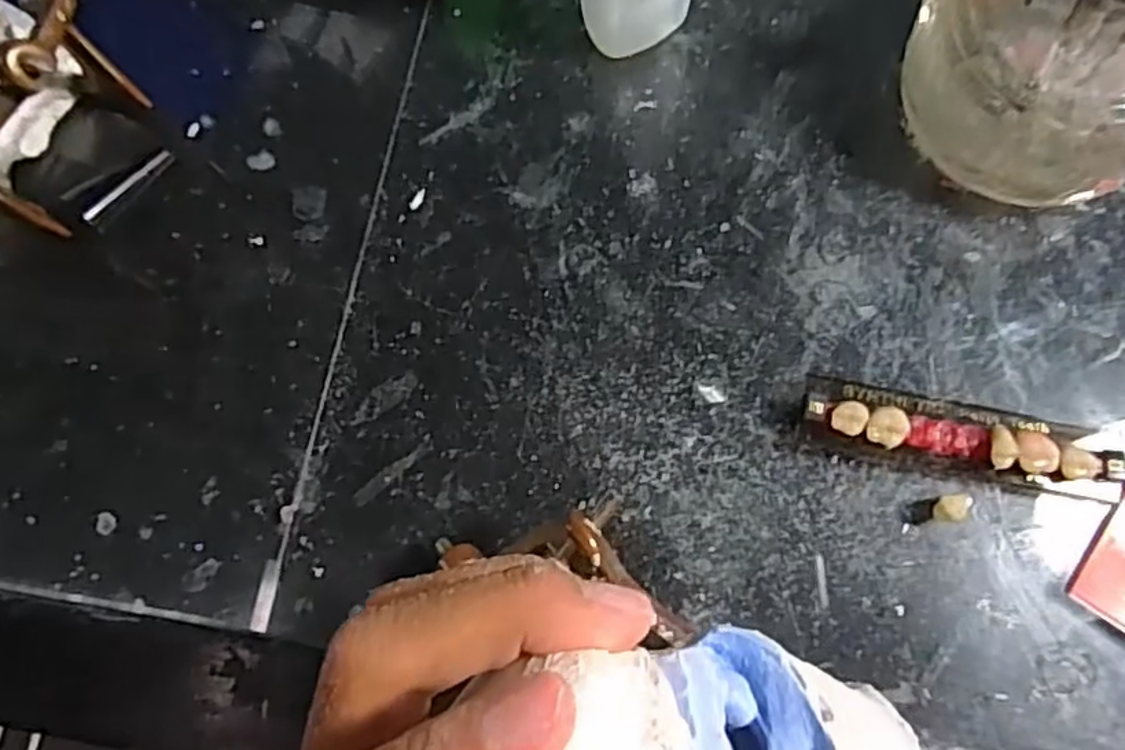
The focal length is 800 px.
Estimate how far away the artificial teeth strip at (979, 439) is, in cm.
21.3
